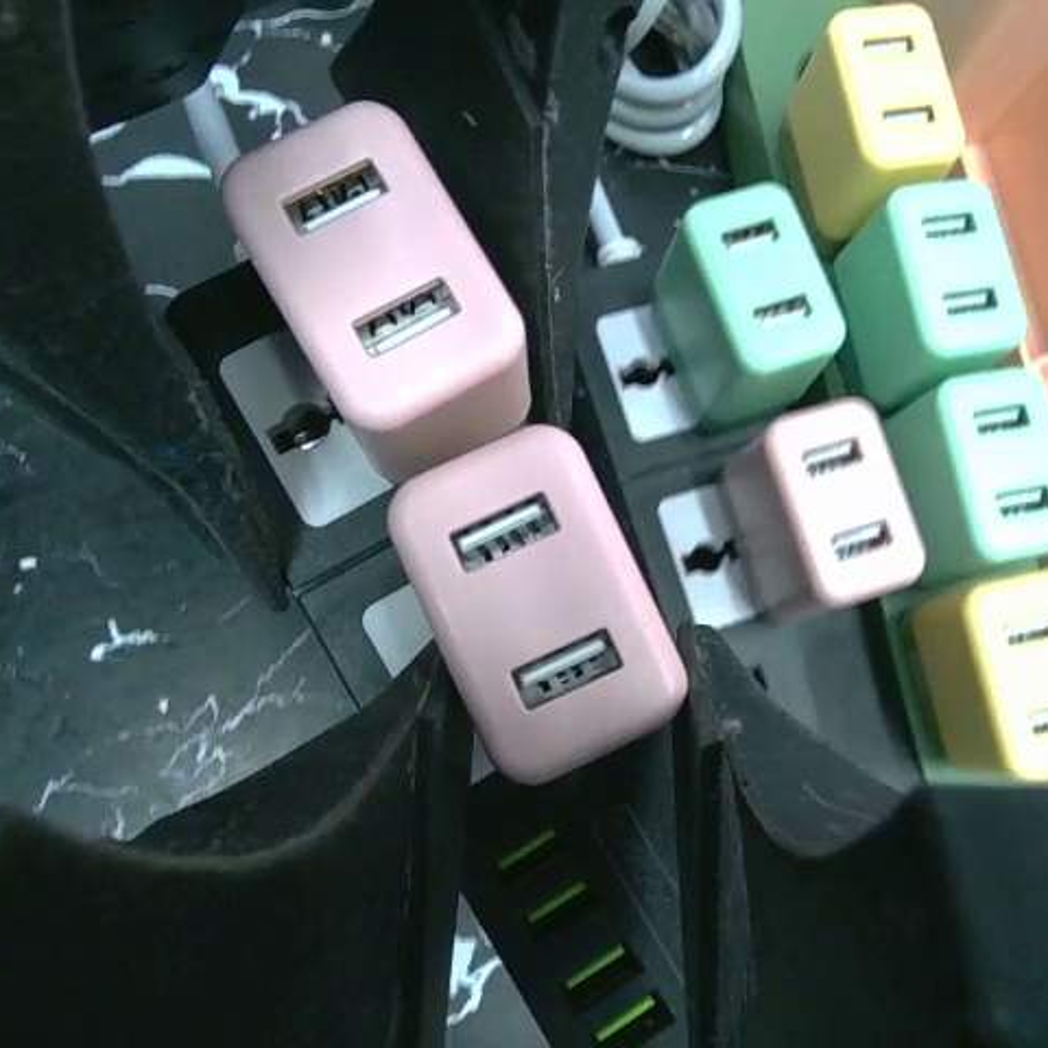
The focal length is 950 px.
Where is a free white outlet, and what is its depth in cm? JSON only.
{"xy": [332, 481], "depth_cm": 16.0}
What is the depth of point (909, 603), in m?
0.232
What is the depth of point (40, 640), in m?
0.236
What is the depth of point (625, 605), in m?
0.112
